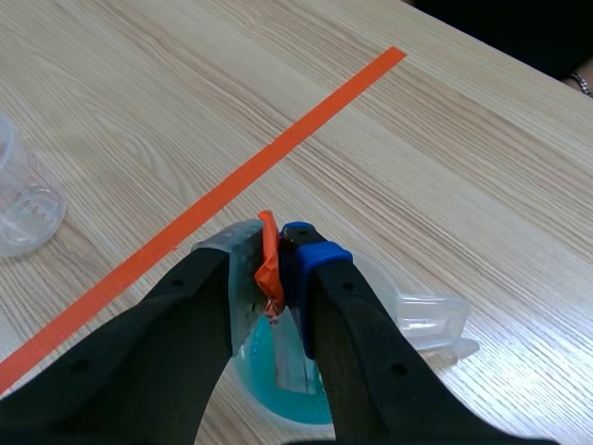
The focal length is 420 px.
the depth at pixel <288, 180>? 356 millimetres from the camera.
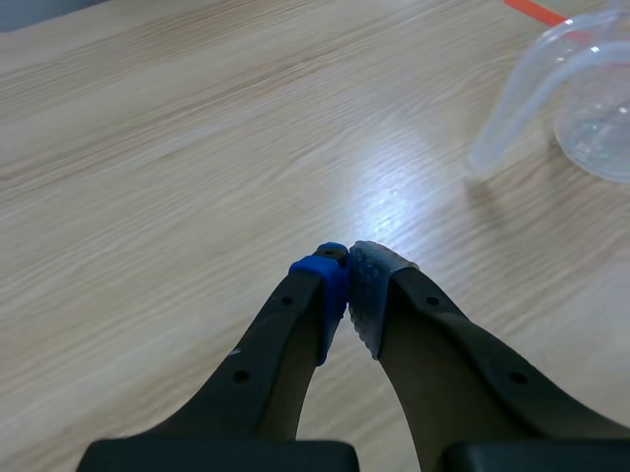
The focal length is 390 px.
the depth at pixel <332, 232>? 227 millimetres from the camera.
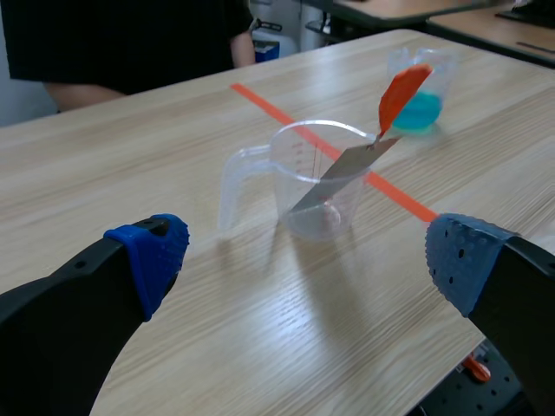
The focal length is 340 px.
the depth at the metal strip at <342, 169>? 266 millimetres from the camera.
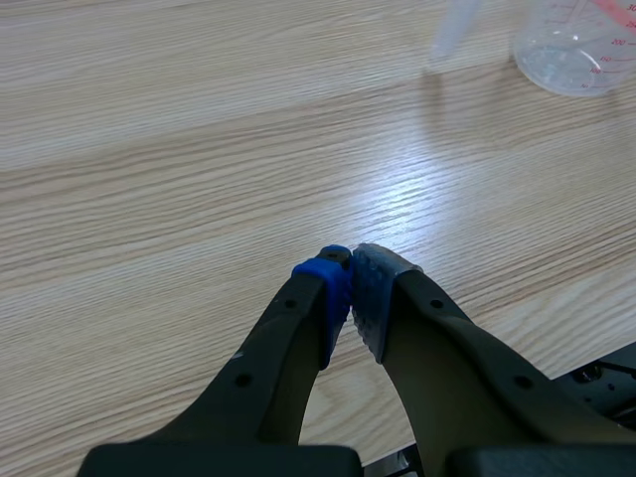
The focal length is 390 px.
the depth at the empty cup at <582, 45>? 224 millimetres from the camera.
